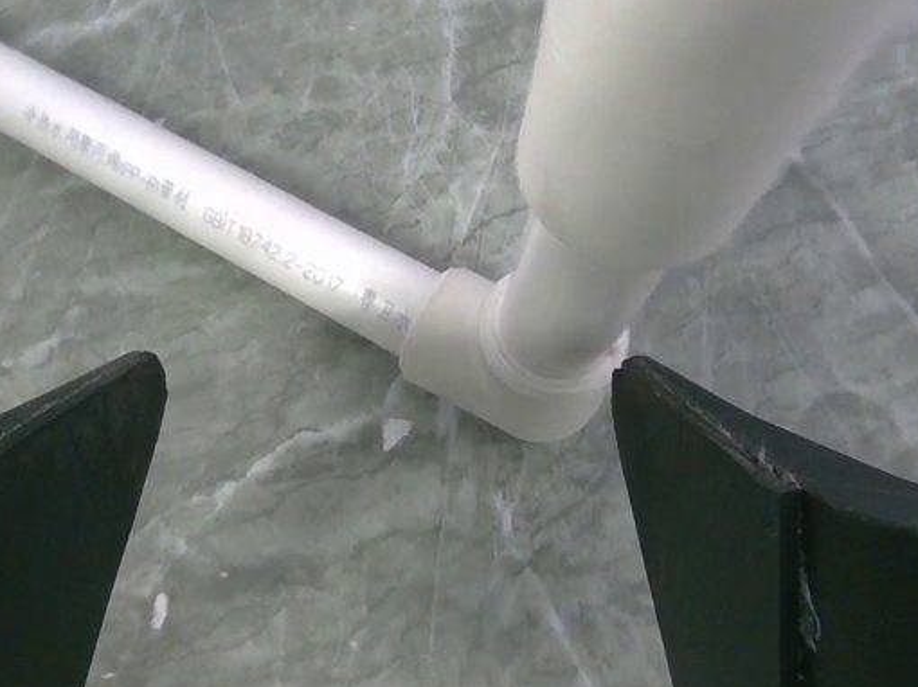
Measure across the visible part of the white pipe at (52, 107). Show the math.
Real span ≈ 2.3 cm
Edges: (31, 147), (68, 79)
Span in the image = sqrt((68 - 31)^2 + (147 - 79)^2) = 77 px
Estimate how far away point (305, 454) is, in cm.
21.3
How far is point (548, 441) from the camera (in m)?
0.211
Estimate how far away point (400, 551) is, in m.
0.201
